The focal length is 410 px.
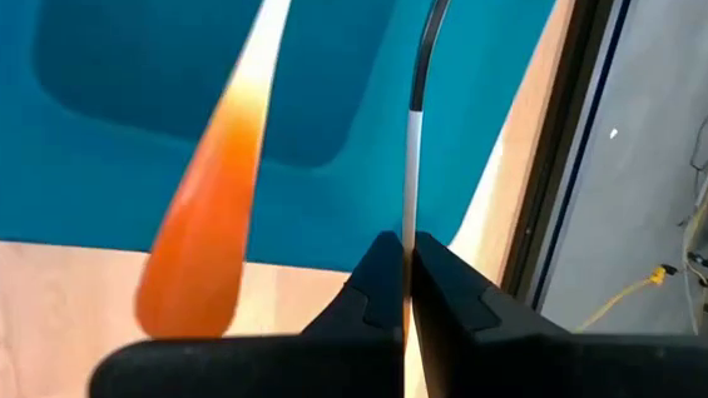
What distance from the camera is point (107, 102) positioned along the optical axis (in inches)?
5.03

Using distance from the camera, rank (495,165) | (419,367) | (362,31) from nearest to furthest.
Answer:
1. (362,31)
2. (495,165)
3. (419,367)

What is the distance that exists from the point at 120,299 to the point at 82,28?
0.10 m

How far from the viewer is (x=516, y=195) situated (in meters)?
0.23

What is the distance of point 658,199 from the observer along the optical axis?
200.1 centimetres

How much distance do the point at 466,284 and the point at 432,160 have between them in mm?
65

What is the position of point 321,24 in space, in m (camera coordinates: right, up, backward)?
(-0.012, 0.063, -0.147)

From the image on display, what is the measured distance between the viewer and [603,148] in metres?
1.65

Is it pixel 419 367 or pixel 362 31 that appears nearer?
pixel 362 31

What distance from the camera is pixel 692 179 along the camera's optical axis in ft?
6.81

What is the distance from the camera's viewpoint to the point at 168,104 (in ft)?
0.45

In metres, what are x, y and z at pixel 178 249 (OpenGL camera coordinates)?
(-0.036, -0.010, -0.085)

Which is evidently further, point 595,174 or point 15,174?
point 595,174

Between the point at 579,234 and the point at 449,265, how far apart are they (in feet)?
6.54

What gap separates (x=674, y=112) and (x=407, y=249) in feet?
7.34

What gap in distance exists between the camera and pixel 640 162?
1.81m

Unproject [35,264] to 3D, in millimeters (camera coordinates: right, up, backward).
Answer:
(-106, -22, -137)

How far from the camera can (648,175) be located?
1874mm

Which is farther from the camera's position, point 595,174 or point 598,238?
point 598,238

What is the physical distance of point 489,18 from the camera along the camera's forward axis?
125 millimetres

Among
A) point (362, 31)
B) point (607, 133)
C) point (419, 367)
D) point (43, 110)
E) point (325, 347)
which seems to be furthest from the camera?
point (607, 133)

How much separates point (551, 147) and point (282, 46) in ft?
0.51

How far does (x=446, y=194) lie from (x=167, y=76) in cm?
9.7
